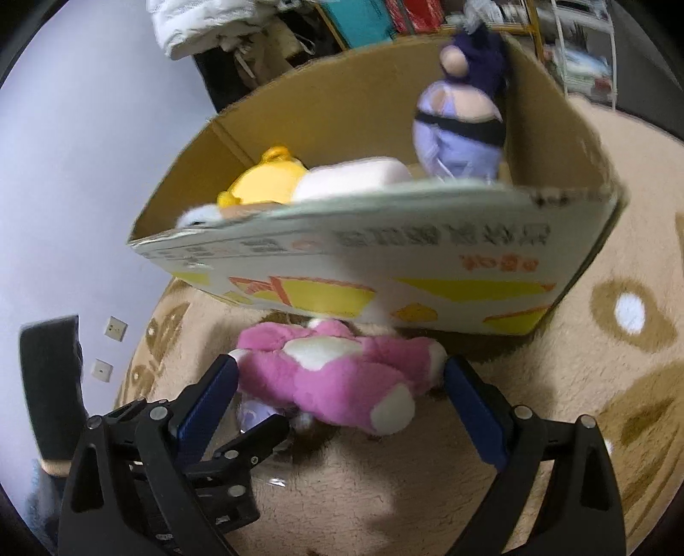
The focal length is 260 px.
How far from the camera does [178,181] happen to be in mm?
173

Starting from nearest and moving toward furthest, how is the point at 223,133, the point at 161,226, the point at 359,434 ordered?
the point at 359,434
the point at 161,226
the point at 223,133

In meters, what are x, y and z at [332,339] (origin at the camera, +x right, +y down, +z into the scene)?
(-0.004, 0.027, 0.127)

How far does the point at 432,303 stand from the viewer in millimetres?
103

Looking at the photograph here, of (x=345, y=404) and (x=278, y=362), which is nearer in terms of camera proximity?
(x=345, y=404)

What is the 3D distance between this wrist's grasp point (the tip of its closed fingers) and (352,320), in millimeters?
32

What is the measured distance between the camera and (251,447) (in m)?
0.113

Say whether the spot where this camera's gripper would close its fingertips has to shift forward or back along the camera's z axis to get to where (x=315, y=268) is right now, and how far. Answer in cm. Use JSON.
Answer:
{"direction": "back", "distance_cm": 3.2}

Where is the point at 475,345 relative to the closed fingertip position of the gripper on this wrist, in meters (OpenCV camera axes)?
(0.073, -0.002, 0.000)

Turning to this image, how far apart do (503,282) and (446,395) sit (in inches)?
3.14

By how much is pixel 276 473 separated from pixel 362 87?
0.893 ft

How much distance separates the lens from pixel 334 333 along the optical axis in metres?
0.146

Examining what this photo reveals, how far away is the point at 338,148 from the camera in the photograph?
0.203 m

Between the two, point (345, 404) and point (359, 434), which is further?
point (359, 434)

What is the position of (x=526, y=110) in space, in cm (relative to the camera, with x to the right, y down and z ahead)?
(9.0, -8.4, 8.3)

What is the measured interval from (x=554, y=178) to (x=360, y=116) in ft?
0.483

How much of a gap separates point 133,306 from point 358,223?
3.814ft

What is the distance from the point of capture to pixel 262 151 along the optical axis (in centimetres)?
22.0

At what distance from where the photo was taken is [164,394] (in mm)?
222

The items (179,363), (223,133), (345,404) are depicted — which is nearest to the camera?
(345,404)

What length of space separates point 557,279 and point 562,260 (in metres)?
0.012

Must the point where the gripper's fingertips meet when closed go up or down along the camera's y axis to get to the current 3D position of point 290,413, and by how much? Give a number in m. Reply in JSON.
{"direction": "down", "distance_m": 0.051}

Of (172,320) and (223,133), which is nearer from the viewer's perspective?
(223,133)

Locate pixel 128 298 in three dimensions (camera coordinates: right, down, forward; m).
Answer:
(-0.865, 0.058, 0.817)

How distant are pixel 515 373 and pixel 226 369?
0.142m

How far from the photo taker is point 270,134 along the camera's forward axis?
199 millimetres

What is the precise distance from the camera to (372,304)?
12.1 cm
